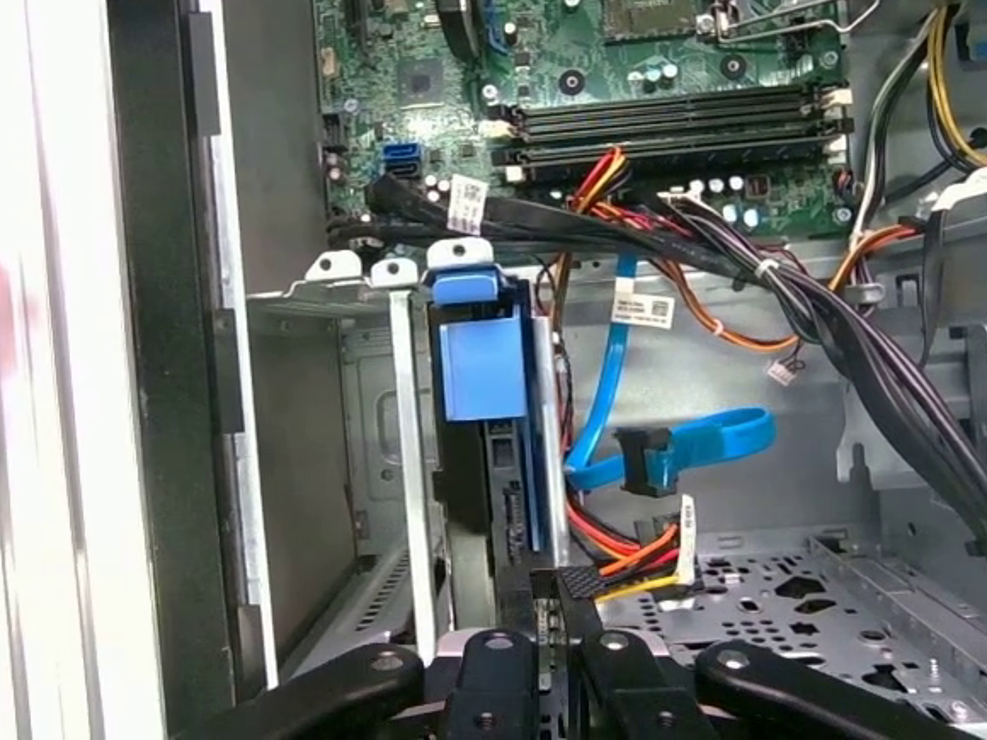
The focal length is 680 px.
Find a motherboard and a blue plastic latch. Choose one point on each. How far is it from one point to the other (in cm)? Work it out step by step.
Motherboard: at (496, 51), depth ≈ 31.2 cm
Blue plastic latch: at (480, 349), depth ≈ 17.8 cm
Gap across the image ≈ 13.6 cm
Depth gap = 31.2 - 17.8 = 13.4 cm
Total distance = √(gap across the image² + depth gap²) = √(13.6² + 13.4²) = 19.1 cm
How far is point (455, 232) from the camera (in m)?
0.254
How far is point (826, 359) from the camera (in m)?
0.324
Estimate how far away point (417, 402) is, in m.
0.183
